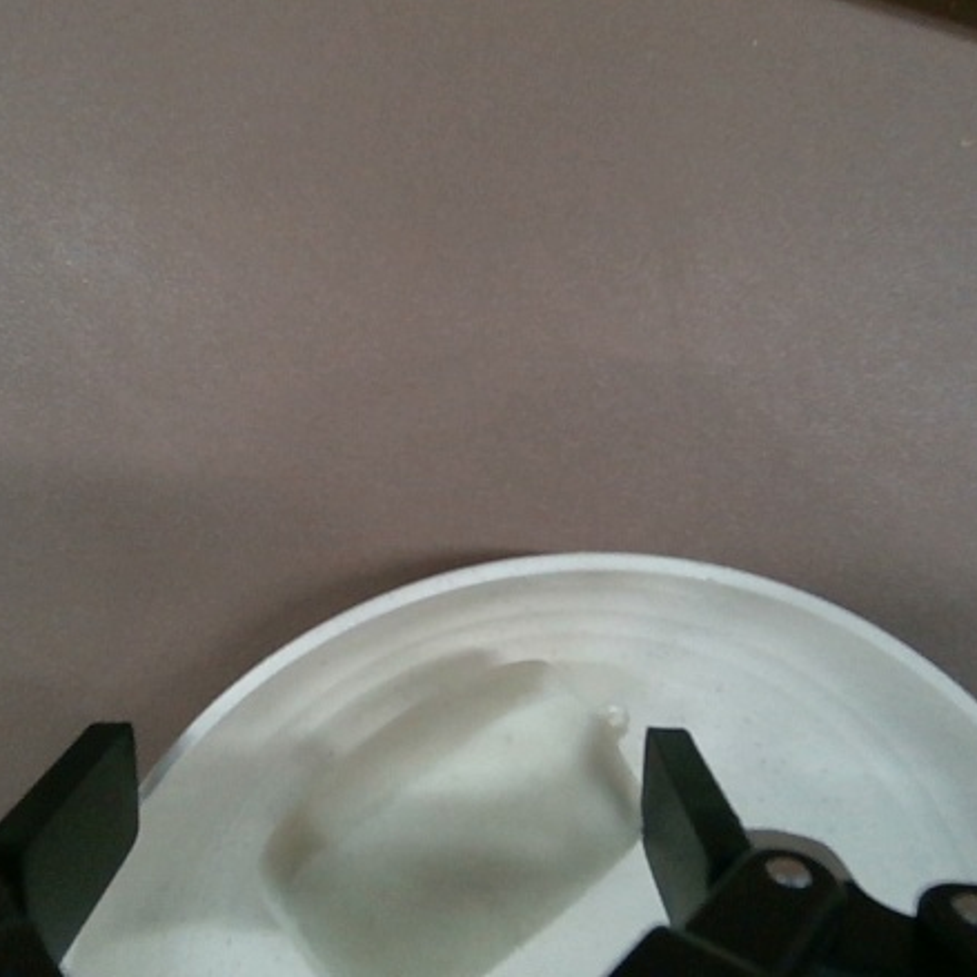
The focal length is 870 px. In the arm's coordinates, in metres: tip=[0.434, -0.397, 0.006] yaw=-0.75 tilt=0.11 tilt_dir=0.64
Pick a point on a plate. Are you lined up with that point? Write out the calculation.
Plate: pixel (840, 742)
Spot straight below the gripper: (391, 761)
Error right in the picture ≈ 0.093 m
Error up in the picture ≈ 0.002 m
Picture right, in the arm's axes = (cos(yaw), sin(yaw)) = (cos(-0.75), sin(-0.75)) = (0.732, -0.682)
Picture up, in the arm's axes = (-sin(yaw), cos(yaw)) = (0.682, 0.732)
Move = error right · picture right + error up · picture up = 0.093 · (0.732, -0.682) + 0.002 · (0.682, 0.732) = (0.069, -0.062) m
New position = tip + move = (0.434, -0.397) + (0.069, -0.062) = (0.503, -0.459) m
Length of the move = √(0.069² + (-0.062)²) = 0.093 m
Lined up (within 0.02 m)? 0.093 ≥ 0.02, so no
